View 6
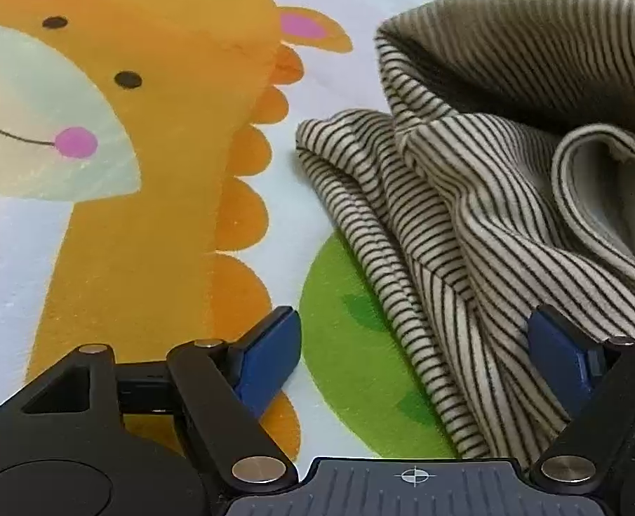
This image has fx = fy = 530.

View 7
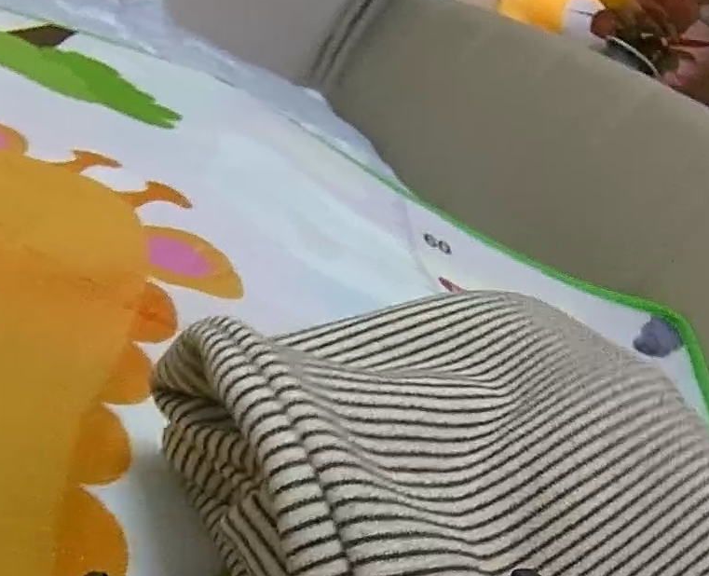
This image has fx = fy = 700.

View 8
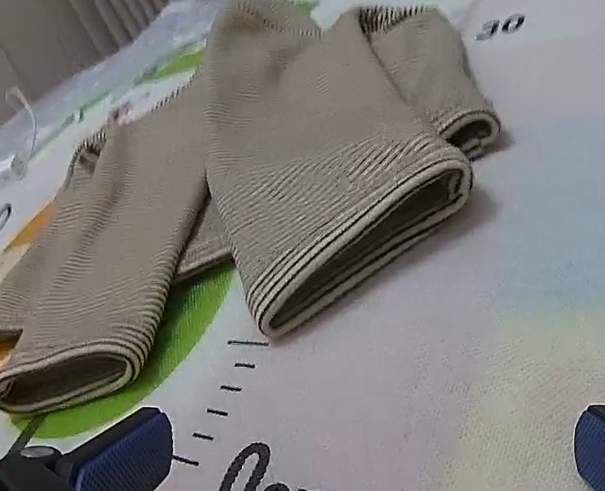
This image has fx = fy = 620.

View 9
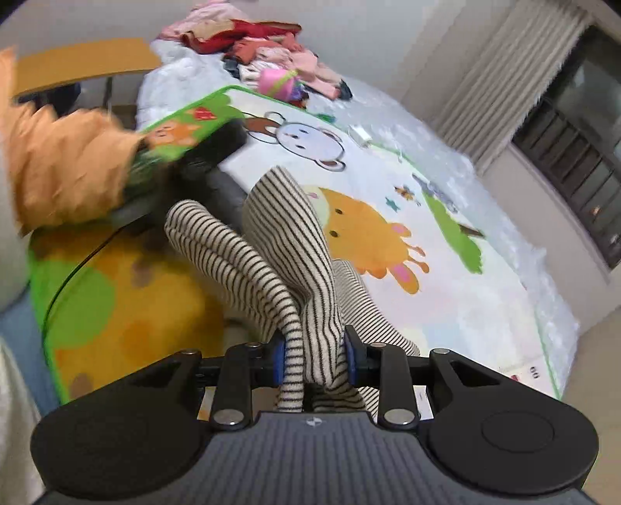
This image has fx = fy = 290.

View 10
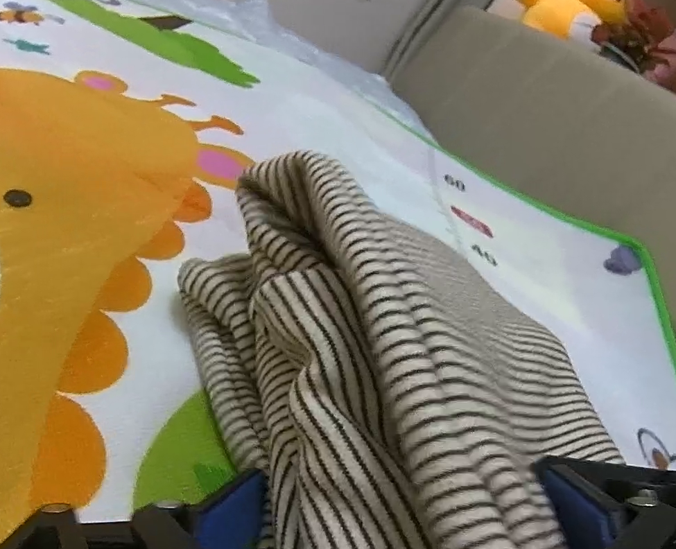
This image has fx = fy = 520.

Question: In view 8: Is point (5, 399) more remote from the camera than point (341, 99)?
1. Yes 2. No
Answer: 2. No

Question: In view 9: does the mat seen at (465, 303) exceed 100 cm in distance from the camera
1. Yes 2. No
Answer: 2. No

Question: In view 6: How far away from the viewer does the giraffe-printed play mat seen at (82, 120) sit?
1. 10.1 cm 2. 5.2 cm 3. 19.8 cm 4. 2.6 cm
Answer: 3. 19.8 cm

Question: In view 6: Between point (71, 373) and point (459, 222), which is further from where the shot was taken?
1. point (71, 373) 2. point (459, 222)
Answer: 2. point (459, 222)

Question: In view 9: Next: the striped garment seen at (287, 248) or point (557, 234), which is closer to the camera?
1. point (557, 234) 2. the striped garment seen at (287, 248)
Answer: 2. the striped garment seen at (287, 248)

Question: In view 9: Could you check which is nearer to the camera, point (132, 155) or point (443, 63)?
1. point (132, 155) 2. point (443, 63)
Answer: 1. point (132, 155)

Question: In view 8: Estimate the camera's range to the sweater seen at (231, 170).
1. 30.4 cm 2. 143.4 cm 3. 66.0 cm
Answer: 1. 30.4 cm

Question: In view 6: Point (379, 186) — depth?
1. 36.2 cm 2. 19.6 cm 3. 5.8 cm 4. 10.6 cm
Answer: 2. 19.6 cm

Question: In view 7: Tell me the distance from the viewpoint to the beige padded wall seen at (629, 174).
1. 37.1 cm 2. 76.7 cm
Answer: 2. 76.7 cm

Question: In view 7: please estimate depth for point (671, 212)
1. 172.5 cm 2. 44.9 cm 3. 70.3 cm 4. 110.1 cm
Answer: 3. 70.3 cm

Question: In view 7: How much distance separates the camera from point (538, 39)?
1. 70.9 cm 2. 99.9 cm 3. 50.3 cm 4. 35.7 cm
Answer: 2. 99.9 cm

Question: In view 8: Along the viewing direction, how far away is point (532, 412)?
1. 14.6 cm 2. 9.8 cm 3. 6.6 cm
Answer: 1. 14.6 cm

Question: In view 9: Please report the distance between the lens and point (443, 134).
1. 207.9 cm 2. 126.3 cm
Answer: 1. 207.9 cm

